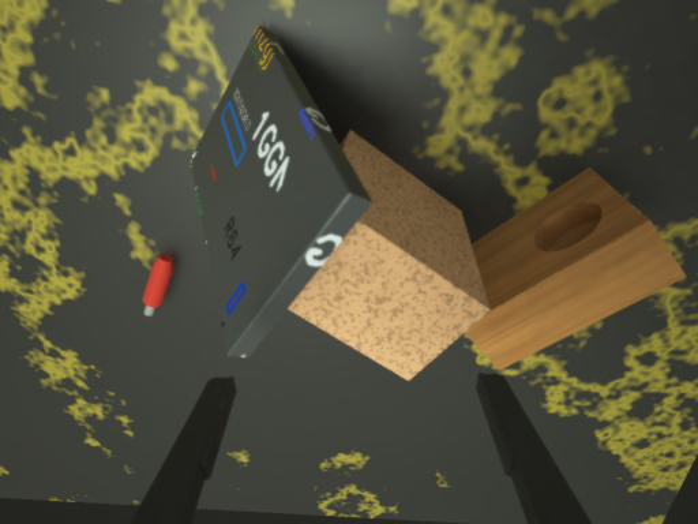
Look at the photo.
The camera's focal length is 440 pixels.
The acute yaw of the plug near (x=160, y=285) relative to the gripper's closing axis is 62°.
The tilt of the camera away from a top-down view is 31°.
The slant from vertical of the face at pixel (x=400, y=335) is 90°.
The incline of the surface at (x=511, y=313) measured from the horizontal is 0°.
